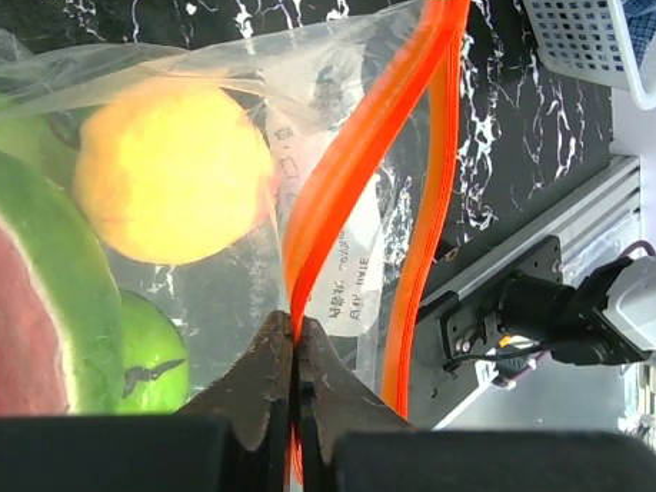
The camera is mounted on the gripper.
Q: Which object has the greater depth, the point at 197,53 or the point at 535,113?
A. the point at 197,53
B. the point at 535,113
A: B.
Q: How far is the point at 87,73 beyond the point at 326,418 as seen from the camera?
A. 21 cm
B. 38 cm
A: A.
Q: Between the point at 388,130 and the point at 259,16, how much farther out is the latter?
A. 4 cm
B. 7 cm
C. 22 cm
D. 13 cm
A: C.
